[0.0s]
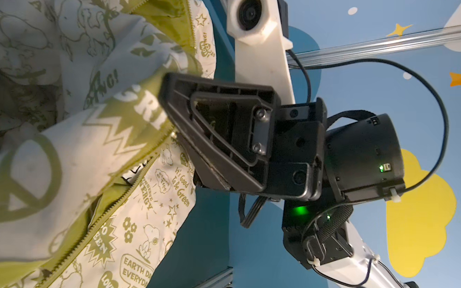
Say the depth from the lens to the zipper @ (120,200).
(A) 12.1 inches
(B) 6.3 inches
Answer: (A) 12.1 inches
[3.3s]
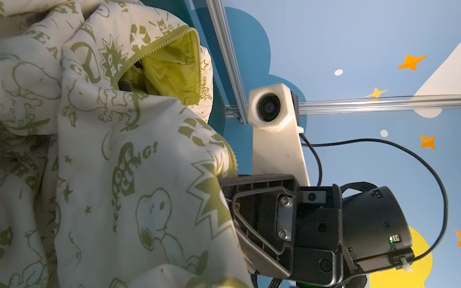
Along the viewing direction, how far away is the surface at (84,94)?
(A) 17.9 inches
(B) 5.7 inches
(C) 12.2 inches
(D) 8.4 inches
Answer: (B) 5.7 inches
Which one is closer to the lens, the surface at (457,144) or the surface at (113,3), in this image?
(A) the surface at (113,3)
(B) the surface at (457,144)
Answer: (A) the surface at (113,3)
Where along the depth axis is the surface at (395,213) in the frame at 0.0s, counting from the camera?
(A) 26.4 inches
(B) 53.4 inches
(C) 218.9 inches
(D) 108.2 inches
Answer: (A) 26.4 inches
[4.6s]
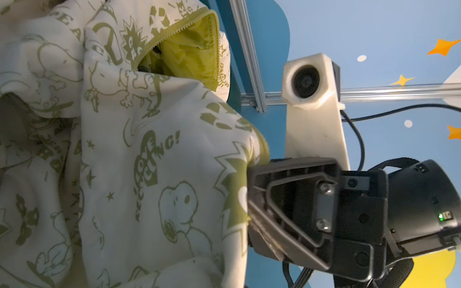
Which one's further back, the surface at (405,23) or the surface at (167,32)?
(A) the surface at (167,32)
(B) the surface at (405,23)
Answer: (B) the surface at (405,23)
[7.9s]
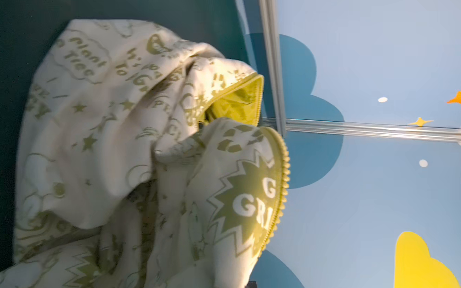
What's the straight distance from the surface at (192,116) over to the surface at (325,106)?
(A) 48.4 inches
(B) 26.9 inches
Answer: (B) 26.9 inches
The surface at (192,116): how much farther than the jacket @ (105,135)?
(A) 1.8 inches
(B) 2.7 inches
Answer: (B) 2.7 inches
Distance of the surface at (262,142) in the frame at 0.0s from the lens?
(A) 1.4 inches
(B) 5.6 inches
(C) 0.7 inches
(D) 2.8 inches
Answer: (B) 5.6 inches
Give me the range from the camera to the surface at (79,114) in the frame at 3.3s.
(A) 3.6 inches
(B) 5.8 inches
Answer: (B) 5.8 inches
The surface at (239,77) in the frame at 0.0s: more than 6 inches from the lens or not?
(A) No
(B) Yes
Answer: (B) Yes
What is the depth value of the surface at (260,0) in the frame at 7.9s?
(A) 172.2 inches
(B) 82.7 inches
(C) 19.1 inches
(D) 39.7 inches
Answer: (C) 19.1 inches
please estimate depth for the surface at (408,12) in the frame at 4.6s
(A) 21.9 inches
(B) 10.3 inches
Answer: (A) 21.9 inches
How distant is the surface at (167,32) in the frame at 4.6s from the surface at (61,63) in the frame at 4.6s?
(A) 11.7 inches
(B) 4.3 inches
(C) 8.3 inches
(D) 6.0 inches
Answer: (D) 6.0 inches
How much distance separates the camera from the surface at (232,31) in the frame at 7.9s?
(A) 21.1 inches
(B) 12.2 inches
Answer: (A) 21.1 inches
